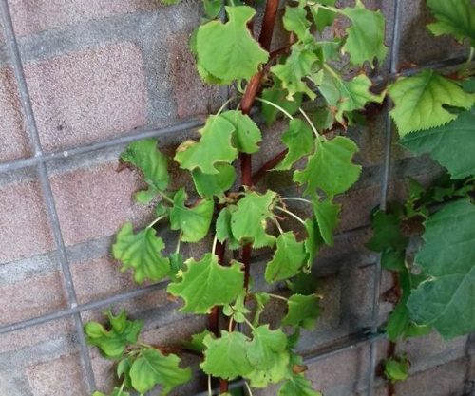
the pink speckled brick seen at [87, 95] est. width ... 91 mm
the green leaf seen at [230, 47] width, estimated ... 55 mm
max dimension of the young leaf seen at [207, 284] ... 62 mm
